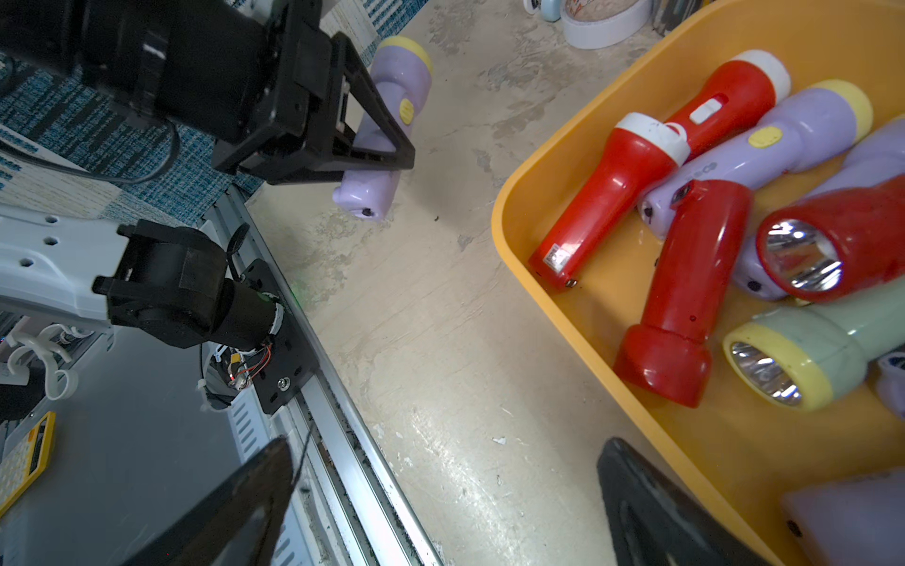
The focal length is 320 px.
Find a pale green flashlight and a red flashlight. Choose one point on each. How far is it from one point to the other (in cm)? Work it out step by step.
Pale green flashlight: at (802, 352), depth ~ 15.2 cm
Red flashlight: at (664, 354), depth ~ 17.7 cm
Offset across the image ~ 5.0 cm
Depth offset = 17.7 - 15.2 = 2.5 cm
Straight-line distance = sqrt(offset across the image**2 + depth offset**2) = sqrt(5.0**2 + 2.5**2) = 5.6 cm
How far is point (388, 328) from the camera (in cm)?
31.7
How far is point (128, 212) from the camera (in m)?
0.50
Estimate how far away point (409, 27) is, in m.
0.53
